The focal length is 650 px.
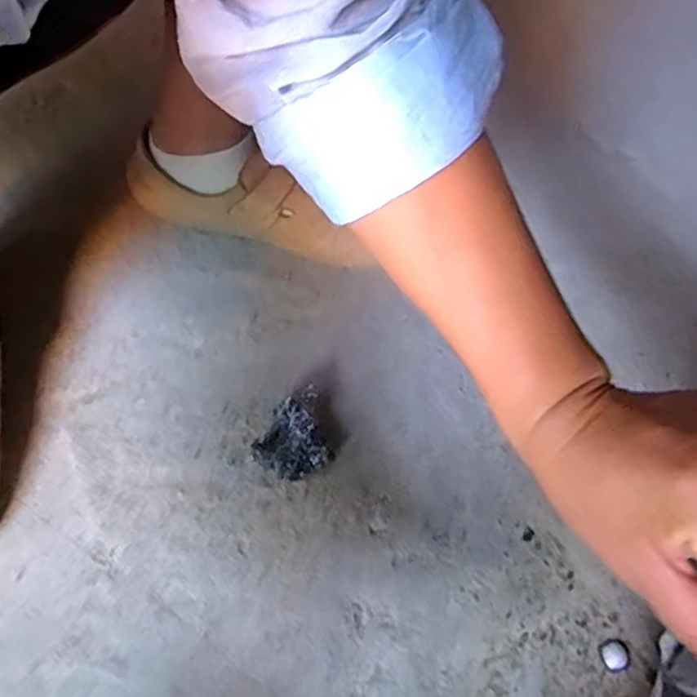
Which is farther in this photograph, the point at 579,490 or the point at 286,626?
the point at 286,626

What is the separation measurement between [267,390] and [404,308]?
13.3cm

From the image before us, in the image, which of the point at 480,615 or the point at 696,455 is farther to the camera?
the point at 480,615

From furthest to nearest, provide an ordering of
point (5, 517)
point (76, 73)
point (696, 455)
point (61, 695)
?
1. point (76, 73)
2. point (5, 517)
3. point (61, 695)
4. point (696, 455)

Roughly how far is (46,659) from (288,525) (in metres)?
0.172

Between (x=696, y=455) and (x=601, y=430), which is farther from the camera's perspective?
(x=601, y=430)

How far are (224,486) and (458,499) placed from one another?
0.171 metres

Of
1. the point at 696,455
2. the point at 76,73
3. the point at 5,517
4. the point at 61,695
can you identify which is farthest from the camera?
the point at 76,73

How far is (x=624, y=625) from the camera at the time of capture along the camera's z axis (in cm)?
44.0

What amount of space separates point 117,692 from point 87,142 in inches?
19.80

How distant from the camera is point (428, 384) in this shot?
0.516 meters

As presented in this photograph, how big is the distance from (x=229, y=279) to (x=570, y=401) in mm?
356

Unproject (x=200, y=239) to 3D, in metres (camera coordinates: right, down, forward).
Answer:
(-0.130, -0.096, 0.574)

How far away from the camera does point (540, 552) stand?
0.461 m

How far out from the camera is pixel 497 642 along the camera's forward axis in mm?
433

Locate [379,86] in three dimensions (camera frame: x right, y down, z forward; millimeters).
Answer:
(13, -112, 278)

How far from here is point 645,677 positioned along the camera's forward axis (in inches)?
16.75

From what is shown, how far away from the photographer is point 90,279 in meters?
0.548

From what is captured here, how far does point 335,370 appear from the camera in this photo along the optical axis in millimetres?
525

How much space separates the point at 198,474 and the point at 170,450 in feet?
0.095

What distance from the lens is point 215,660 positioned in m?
0.418

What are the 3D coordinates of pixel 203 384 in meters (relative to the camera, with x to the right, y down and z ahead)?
(-0.114, 0.028, 0.514)

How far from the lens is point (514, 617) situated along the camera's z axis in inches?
17.37
